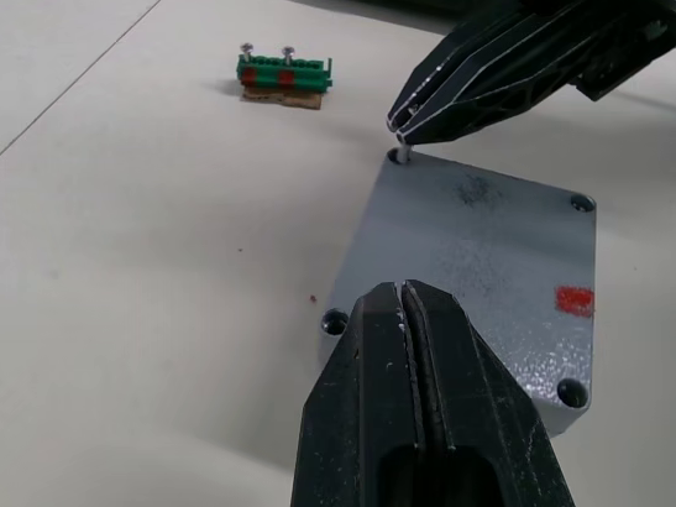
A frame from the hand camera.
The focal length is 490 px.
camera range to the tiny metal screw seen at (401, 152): 16.2 centimeters
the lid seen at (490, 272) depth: 13.6 centimeters
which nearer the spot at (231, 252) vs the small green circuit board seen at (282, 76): The spot at (231, 252)
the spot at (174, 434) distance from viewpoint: 15.9 centimeters
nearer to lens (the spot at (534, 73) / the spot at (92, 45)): The spot at (534, 73)
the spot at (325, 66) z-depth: 28.2 centimeters
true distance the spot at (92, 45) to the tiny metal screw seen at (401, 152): 21.7 centimeters
